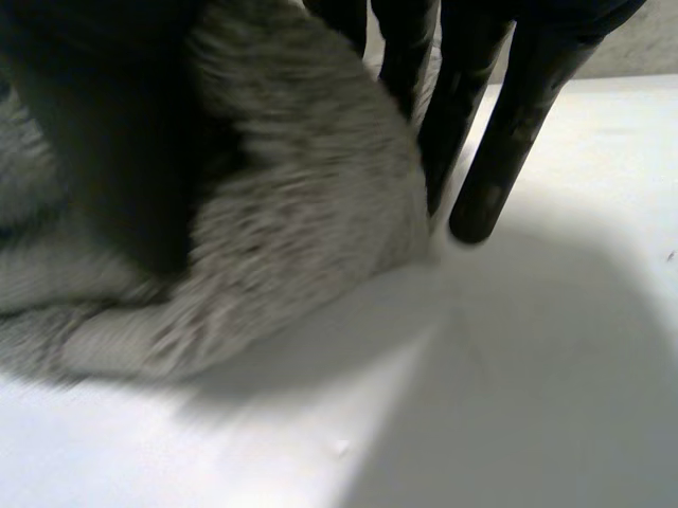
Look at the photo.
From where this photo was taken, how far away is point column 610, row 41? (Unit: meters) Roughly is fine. around 0.51 m
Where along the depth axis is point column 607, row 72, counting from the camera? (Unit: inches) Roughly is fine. around 21 in
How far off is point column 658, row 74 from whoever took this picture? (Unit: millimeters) around 504 mm
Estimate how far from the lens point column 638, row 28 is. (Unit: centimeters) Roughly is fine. around 49 cm
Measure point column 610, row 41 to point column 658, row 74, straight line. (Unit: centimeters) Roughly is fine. around 7 cm
